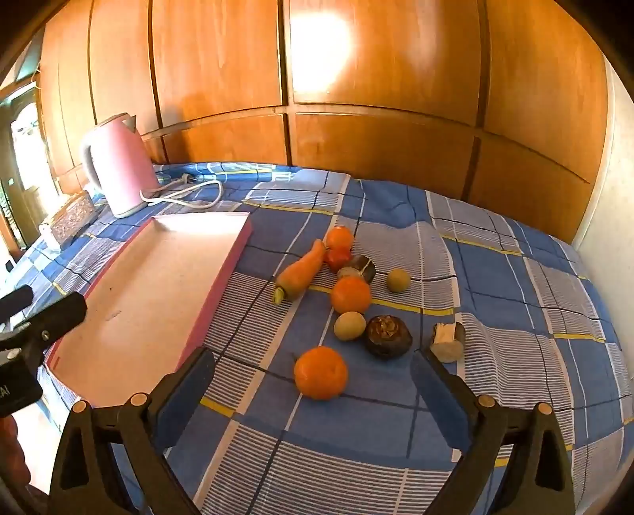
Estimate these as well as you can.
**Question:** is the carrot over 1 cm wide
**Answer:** yes

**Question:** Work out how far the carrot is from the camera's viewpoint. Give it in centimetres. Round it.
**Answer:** I'd say 24 cm.

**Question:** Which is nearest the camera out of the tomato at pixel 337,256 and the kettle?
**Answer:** That's the tomato.

